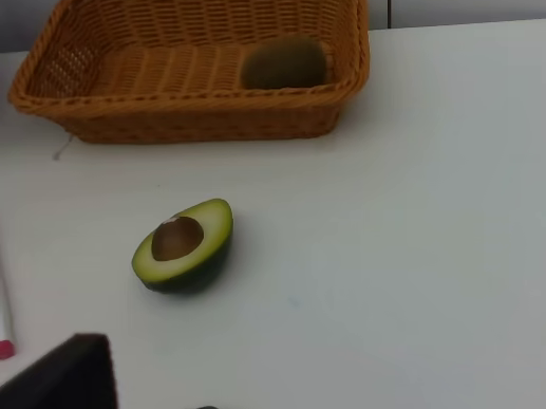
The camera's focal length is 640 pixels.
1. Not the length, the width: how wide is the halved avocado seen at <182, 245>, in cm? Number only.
5.3
